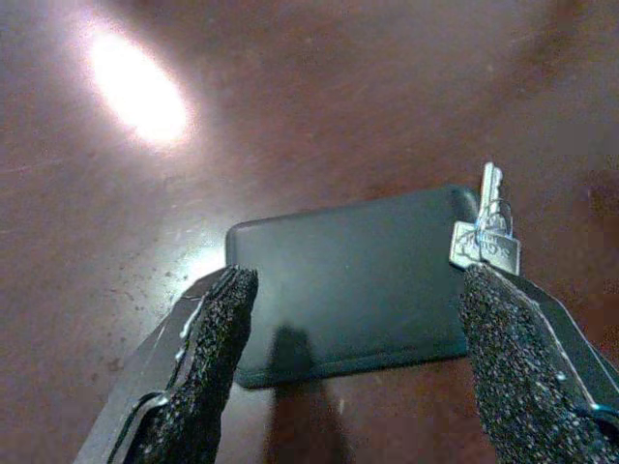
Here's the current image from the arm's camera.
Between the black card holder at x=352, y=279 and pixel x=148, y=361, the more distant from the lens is the black card holder at x=352, y=279.
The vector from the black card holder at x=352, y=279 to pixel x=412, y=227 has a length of 3.1 centimetres.
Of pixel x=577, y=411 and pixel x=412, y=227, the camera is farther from pixel x=412, y=227.
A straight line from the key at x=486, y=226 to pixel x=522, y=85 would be 8.0 centimetres long.
